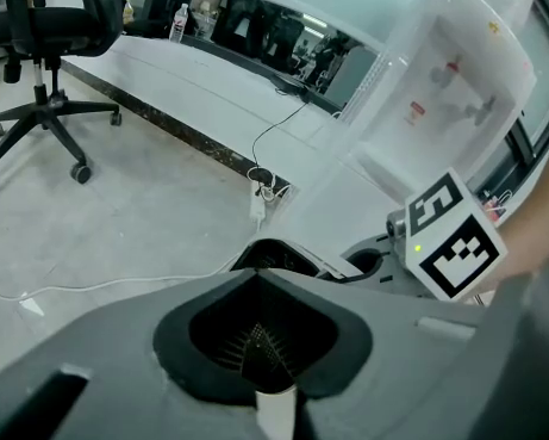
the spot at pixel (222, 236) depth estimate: 57.9 centimeters
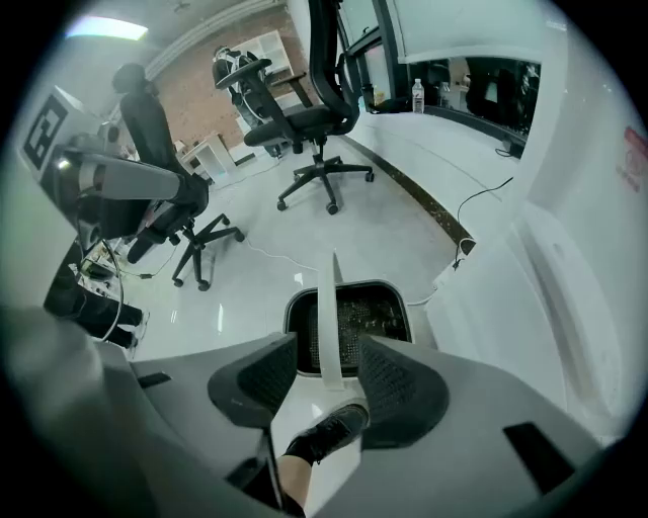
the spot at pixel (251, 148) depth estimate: 224.0 centimeters
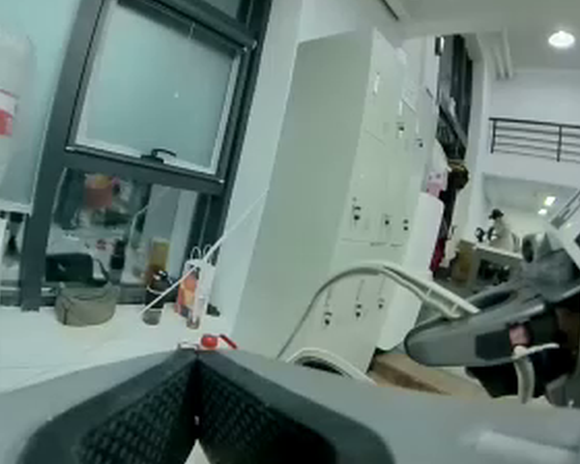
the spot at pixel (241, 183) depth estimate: 163.5 centimeters
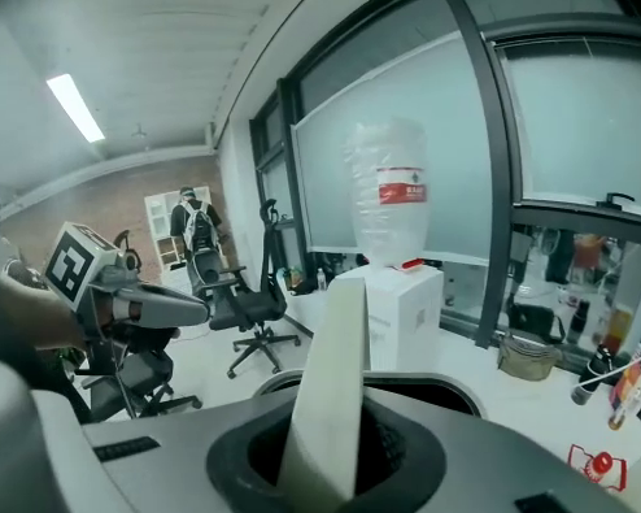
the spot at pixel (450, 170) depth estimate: 83.6 centimeters
